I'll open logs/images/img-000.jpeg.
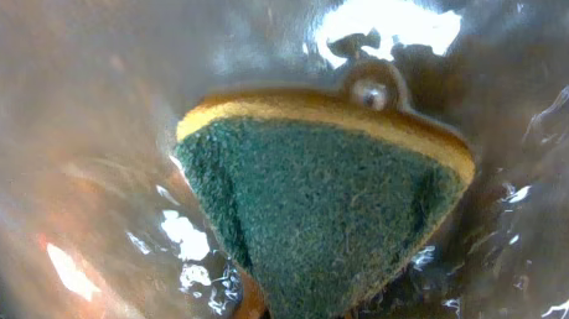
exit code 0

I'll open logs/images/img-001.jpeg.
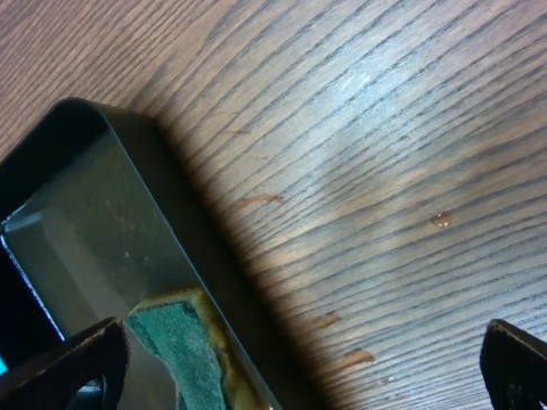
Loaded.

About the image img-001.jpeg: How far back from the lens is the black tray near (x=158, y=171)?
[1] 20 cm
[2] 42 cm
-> [1]
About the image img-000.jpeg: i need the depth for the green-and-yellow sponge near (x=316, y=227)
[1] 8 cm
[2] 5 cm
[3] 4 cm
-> [1]
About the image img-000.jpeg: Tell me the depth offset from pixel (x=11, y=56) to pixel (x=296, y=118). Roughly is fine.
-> -2 cm.
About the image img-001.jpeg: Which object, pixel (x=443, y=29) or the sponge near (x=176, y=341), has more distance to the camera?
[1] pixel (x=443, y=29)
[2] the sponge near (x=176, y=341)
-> [2]
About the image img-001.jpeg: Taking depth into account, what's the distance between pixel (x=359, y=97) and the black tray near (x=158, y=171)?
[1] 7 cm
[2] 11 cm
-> [2]
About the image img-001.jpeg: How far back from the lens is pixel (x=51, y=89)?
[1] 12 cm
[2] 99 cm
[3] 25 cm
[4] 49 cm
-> [3]
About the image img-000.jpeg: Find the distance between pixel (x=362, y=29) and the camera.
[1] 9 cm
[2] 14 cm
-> [1]
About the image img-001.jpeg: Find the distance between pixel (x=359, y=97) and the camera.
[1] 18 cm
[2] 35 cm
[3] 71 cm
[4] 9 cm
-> [1]
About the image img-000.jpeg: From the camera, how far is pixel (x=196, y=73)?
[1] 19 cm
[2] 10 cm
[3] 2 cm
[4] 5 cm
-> [2]
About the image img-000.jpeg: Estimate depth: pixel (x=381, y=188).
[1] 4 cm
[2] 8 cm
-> [2]
